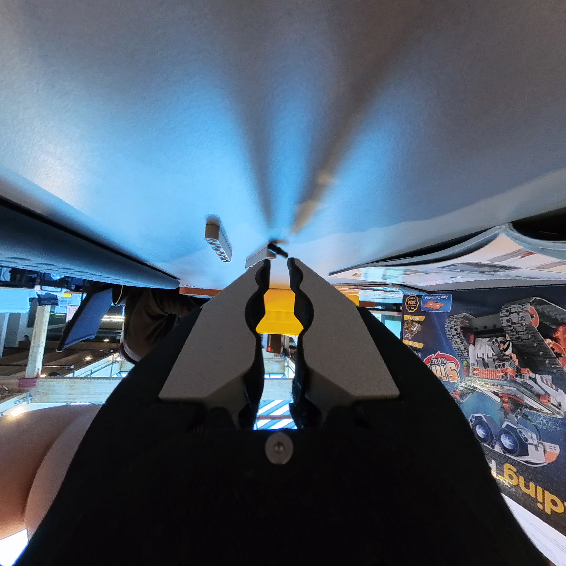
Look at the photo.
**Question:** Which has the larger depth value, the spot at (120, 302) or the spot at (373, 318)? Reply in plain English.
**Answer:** Of the spot at (120, 302) and the spot at (373, 318), the one sitting further away is the spot at (120, 302).

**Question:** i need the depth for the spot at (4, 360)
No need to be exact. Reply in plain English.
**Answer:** In this image, the depth of the spot at (4, 360) is roughly 492 centimeters.

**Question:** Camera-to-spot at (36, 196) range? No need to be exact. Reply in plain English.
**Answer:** The range from the camera to the spot at (36, 196) is 11 centimeters.

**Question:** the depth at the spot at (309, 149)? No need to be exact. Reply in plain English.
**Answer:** The picture puts the spot at (309, 149) at a depth of 6 centimeters.

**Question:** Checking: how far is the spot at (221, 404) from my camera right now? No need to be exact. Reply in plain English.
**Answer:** The spot at (221, 404) lies at roughly 7 centimeters from the camera.

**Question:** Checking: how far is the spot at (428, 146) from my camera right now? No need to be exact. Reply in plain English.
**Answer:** The camera is separated from the spot at (428, 146) by 6 centimeters.

